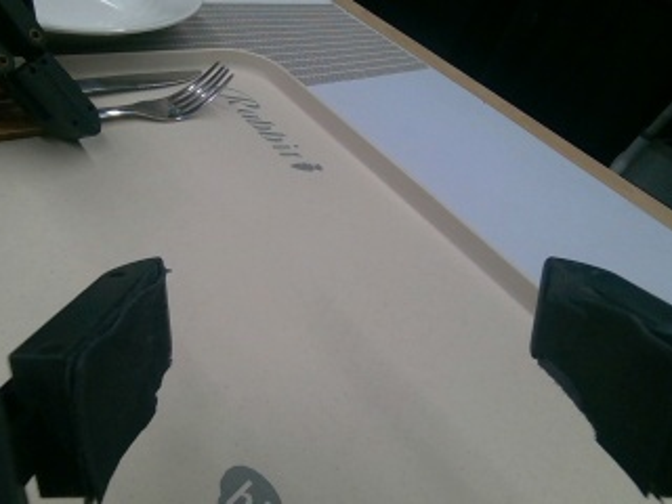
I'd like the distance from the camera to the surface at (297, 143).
29.2 centimetres
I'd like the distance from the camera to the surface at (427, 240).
26.6 centimetres
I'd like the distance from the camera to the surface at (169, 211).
21.6 centimetres
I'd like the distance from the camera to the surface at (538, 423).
20.1 centimetres
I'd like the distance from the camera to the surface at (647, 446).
6.9 centimetres
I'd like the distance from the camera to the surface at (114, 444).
6.7 centimetres
